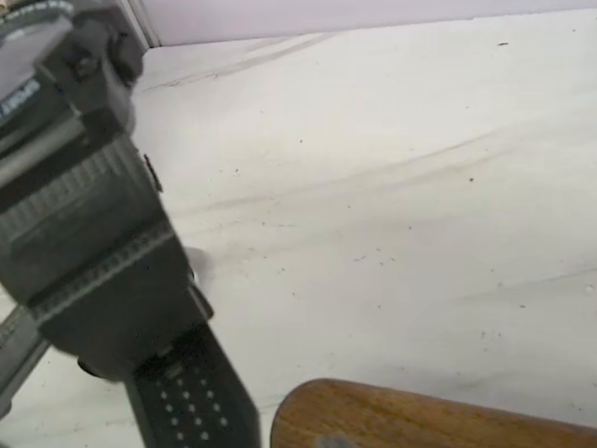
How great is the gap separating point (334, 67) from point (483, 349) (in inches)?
12.92

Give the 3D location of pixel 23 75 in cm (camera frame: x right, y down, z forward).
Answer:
(-4.2, -2.1, 7.9)

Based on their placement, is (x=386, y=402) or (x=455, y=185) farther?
(x=455, y=185)

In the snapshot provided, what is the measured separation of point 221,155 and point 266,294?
17.9 centimetres

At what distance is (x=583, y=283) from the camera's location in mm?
366

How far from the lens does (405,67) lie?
0.56 m

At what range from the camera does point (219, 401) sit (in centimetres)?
9.9

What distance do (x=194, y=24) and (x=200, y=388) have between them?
74.2cm

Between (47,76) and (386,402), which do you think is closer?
(47,76)

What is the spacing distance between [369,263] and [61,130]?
1.138ft

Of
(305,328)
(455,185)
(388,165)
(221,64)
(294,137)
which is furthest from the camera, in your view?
(221,64)

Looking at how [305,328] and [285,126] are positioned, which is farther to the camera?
[285,126]

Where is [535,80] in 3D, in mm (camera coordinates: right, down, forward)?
(176, -108, 491)

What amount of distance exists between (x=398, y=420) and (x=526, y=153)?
10.25 inches

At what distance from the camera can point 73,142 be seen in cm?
8.0

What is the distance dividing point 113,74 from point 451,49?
0.51 m

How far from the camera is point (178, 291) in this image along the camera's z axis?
0.311 ft

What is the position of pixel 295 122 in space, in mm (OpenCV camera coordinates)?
(-7, -92, 552)

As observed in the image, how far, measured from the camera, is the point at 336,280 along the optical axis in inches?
16.21

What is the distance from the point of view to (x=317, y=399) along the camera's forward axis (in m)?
0.26

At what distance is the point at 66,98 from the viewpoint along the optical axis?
7.9 cm

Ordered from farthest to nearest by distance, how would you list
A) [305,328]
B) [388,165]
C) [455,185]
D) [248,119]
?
[248,119]
[388,165]
[455,185]
[305,328]

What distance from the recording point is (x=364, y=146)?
50.0cm
